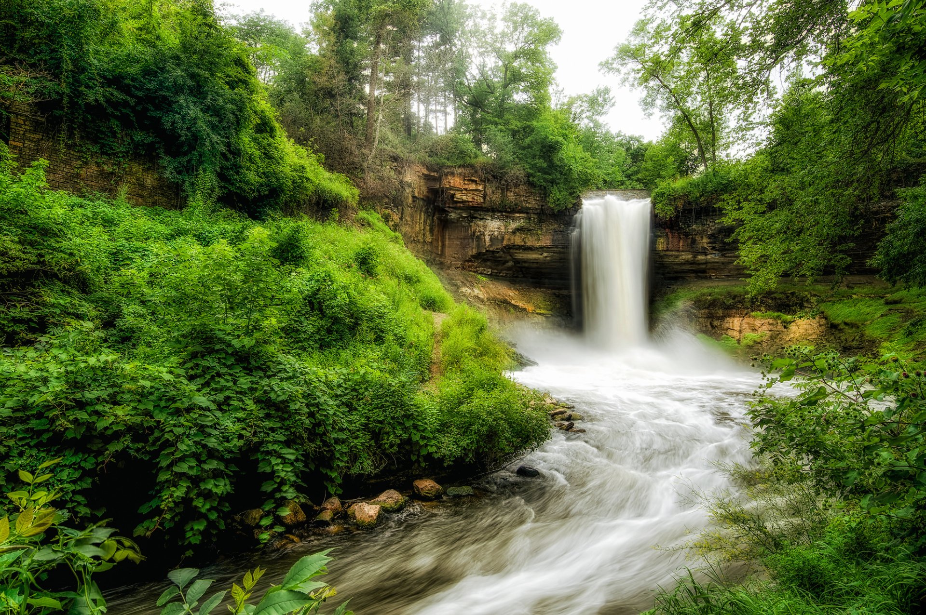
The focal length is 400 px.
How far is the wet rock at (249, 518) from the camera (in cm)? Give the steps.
Edge pixels: (239, 523), (263, 512)
Physical size ≈ 30.1 cm
Size in the image = sqrt((263 - 239)^2 + (523 - 512)^2) = 26 px
Depth = focal length * physical size / size in the image = 400 * 30.1 / 26 = 463.1 cm
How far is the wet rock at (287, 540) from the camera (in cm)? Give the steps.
Edge pixels: (271, 548), (300, 538)
Physical size ≈ 33.8 cm
Size in the image = sqrt((300 - 271)^2 + (548 - 538)^2) = 31 px
Depth = focal length * physical size / size in the image = 400 * 33.8 / 31 = 436.1 cm
